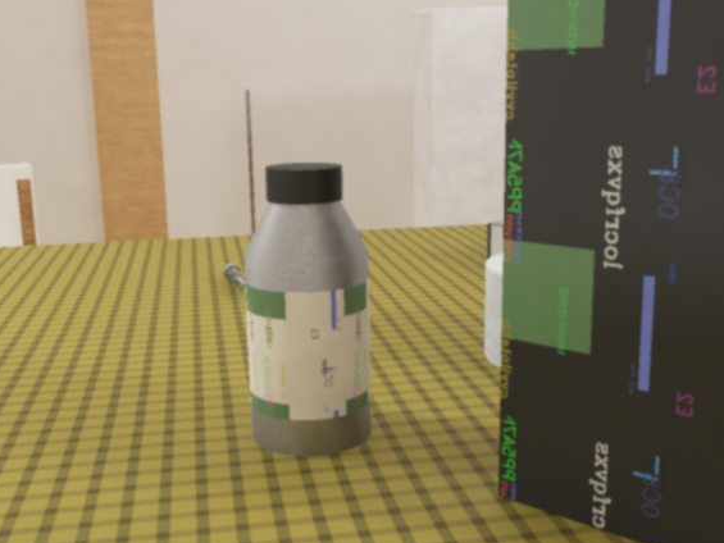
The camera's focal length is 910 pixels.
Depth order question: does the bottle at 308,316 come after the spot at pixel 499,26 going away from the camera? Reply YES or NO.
NO

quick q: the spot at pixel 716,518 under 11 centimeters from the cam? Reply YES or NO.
NO

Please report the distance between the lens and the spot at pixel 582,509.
29.3 centimeters

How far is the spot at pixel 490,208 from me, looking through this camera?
204.4 centimeters

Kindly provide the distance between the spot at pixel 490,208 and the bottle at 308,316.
173.9 centimeters

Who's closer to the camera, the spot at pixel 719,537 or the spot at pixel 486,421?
the spot at pixel 719,537

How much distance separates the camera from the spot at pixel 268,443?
35.7 centimeters

